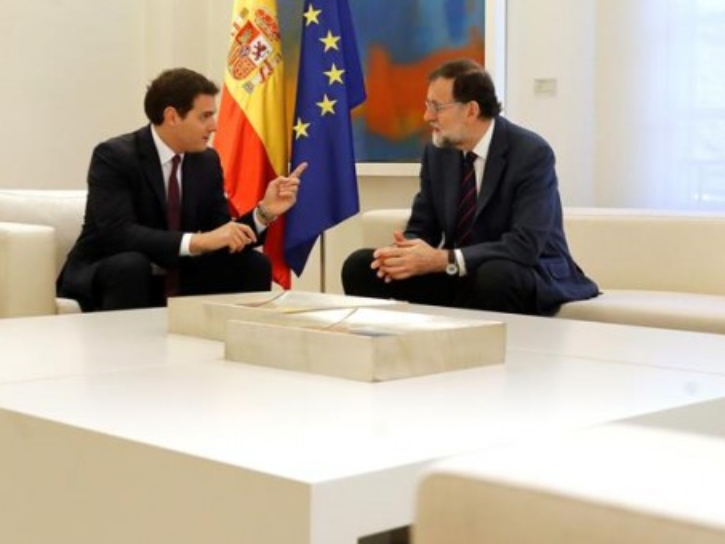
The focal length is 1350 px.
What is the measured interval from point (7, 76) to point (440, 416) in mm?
5857

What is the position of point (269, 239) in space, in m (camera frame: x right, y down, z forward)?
(-0.37, -0.13, 5.39)

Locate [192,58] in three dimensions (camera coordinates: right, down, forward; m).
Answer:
(-0.95, -1.20, 7.57)

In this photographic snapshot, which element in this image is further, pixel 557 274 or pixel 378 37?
pixel 378 37

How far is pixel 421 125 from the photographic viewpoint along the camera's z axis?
21.6 ft

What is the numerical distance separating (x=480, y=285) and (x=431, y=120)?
0.63 m

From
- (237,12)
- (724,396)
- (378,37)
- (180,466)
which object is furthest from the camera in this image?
(378,37)

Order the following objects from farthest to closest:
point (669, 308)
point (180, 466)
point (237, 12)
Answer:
point (237, 12) > point (669, 308) > point (180, 466)

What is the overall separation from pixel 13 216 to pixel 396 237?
4.56 ft

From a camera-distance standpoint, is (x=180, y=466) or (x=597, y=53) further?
(x=597, y=53)

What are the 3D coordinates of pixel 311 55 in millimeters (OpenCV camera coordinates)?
(-205, -866, 5380)

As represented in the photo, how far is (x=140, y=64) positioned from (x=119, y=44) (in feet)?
0.58

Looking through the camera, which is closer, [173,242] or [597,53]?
[173,242]

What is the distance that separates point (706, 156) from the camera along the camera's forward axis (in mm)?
5624

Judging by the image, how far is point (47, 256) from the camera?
4.21 metres

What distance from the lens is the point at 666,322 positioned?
12.8ft

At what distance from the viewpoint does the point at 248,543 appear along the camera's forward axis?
134cm

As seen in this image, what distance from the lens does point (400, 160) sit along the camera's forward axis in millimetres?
6655

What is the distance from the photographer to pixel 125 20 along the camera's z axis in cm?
762

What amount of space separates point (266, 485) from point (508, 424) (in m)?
0.43

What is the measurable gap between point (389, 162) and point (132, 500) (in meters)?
5.29

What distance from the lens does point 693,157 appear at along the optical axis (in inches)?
223

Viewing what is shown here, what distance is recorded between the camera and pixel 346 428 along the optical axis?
1.60 meters
